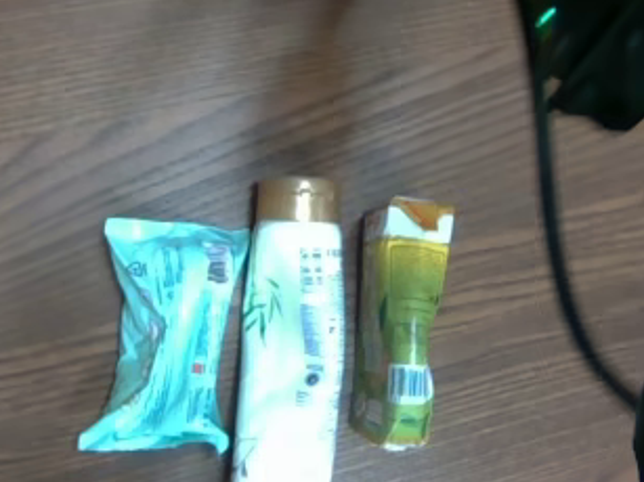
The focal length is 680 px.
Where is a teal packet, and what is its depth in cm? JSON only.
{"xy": [175, 258], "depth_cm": 38.4}
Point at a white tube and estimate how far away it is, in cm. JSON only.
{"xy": [292, 355], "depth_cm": 36.9}
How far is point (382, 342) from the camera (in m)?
0.371
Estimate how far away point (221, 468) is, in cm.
39.2
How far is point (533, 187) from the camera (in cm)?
45.5
